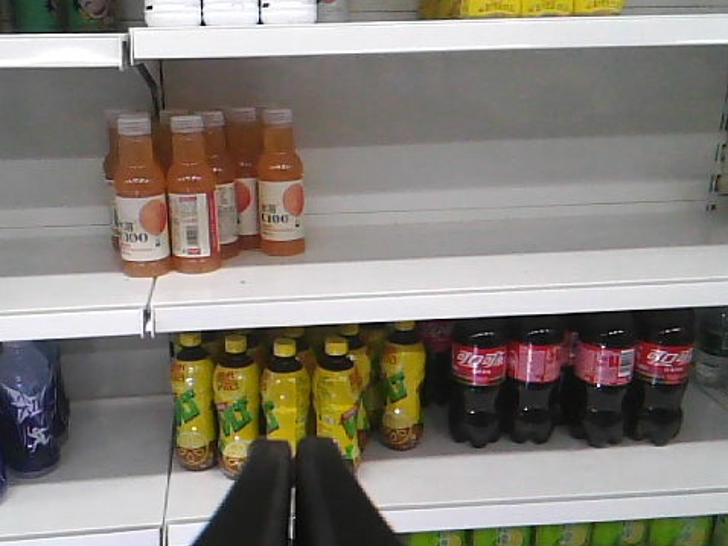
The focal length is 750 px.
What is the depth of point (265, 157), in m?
1.021
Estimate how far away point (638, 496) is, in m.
1.014
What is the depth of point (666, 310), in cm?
108.0
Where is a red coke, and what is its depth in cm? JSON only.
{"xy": [666, 333], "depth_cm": 107.0}
